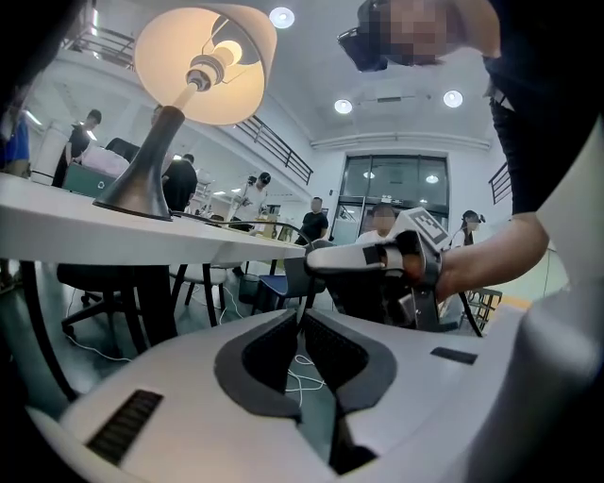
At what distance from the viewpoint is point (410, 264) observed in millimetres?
134

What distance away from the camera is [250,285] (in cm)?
137.6

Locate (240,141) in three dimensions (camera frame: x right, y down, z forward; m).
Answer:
(-1.337, -2.203, 2.616)

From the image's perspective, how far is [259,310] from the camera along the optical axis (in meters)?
1.28

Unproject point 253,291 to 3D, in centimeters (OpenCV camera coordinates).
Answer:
(-49.4, 52.4, 139.1)

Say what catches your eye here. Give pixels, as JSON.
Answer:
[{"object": "white table", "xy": [142, 236]}, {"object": "lamp", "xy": [204, 61]}]

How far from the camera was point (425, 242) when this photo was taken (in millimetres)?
129

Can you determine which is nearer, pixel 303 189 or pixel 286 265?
pixel 286 265

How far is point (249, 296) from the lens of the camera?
4.562 ft

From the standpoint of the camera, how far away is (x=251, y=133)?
302.3cm

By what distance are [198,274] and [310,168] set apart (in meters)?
5.33

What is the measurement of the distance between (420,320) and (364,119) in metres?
5.60

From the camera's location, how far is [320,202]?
8.081ft

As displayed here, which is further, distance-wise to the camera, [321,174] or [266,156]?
[321,174]

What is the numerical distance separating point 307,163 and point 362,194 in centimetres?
233.6

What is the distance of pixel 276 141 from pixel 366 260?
4.69m

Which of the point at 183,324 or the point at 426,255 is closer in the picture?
the point at 426,255

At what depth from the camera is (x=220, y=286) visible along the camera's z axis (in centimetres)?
107.5
